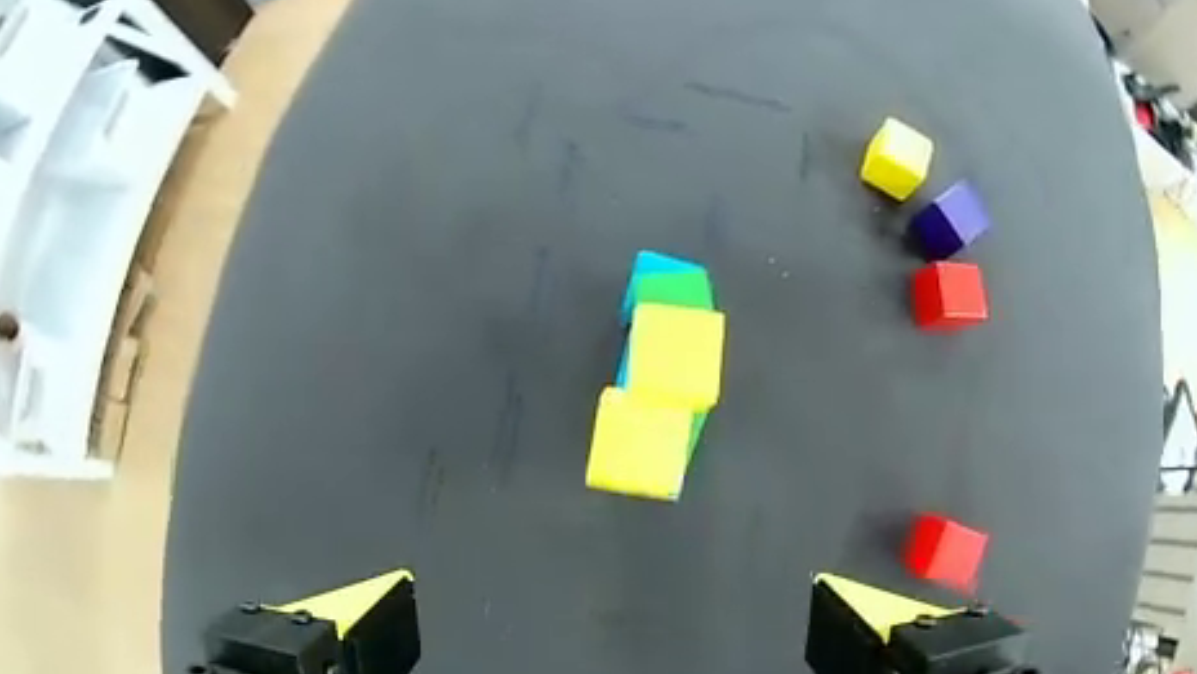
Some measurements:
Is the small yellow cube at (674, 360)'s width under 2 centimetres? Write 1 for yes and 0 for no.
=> 0
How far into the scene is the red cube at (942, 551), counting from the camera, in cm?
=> 22.0 centimetres.
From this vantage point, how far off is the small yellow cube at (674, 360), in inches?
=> 7.0 inches.
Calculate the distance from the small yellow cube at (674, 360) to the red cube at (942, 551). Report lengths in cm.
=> 17.2 centimetres.
